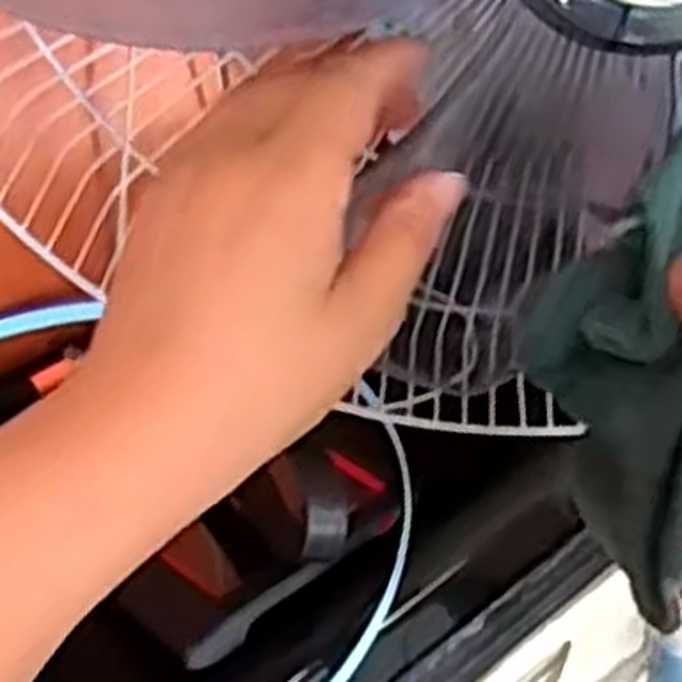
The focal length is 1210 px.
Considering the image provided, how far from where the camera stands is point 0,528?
0.958 ft

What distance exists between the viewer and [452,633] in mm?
855

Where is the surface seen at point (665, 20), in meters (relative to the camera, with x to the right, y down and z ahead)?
(0.084, -0.083, 0.311)

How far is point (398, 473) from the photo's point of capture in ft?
2.674

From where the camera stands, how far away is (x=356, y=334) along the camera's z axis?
1.062 ft

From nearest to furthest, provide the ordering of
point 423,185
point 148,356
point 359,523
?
point 148,356
point 423,185
point 359,523

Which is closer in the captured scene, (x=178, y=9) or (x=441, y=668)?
(x=178, y=9)

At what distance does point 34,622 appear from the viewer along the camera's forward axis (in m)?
0.300

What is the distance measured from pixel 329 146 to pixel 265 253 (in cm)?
3.5

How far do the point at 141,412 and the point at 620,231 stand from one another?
0.145m

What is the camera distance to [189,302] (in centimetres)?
30.4

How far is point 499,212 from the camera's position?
0.387 m

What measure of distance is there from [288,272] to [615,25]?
0.347 ft

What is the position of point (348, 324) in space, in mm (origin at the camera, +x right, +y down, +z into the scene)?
(2, -4, 321)

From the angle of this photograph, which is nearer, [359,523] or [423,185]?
[423,185]

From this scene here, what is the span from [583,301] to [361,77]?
93 mm

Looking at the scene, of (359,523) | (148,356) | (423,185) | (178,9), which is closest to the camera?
(148,356)

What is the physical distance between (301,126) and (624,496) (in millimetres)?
141

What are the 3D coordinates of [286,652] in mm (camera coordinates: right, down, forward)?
(-35, 203, 781)

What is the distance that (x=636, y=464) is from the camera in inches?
13.56

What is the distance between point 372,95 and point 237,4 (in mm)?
85

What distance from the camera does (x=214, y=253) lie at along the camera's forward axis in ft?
1.009
